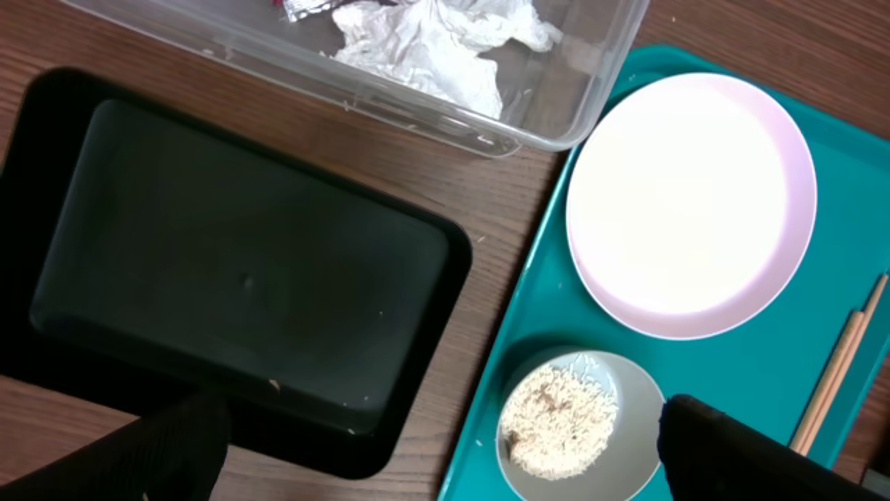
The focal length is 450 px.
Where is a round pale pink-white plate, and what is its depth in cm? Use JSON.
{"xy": [690, 206], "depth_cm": 33.2}
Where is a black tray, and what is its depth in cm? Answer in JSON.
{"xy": [220, 272], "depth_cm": 31.0}
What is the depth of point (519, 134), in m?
0.21
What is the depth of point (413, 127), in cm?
31.0
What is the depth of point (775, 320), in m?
0.36
